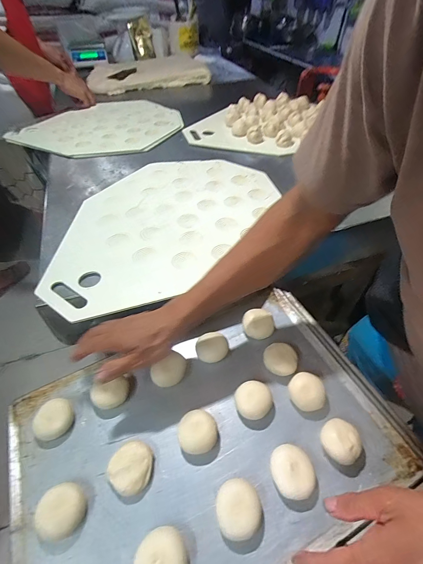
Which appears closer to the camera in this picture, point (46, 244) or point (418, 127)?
point (418, 127)

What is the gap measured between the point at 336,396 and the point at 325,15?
2.790m

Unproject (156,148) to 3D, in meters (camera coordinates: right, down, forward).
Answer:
(-0.152, -0.371, 0.798)

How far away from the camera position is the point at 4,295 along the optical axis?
4.525 ft

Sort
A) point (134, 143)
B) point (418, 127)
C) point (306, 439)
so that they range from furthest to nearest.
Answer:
point (134, 143) > point (306, 439) > point (418, 127)

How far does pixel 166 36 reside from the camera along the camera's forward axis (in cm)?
143.6

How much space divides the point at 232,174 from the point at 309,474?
587mm

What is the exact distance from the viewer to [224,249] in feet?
1.676

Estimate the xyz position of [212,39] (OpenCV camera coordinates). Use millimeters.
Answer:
(10, -1897, 2247)

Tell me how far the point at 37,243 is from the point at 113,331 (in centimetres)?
176.8

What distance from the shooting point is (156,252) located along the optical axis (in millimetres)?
512

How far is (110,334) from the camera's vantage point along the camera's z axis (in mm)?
380

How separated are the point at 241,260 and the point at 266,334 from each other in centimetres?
15.1

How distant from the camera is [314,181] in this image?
11.91 inches

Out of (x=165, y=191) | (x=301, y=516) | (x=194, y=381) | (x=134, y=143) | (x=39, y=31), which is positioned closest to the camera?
(x=301, y=516)

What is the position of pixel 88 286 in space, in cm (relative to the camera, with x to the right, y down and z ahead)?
(-19.5, 0.8, 45.6)

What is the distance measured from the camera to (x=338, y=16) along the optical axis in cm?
202.8

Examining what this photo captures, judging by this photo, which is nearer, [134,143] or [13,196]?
[134,143]

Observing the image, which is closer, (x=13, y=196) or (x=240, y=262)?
(x=240, y=262)

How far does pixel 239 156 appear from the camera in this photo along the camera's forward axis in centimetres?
76.9

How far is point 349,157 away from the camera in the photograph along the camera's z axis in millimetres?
251

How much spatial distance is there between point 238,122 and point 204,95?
0.453m

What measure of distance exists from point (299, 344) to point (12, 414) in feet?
1.411
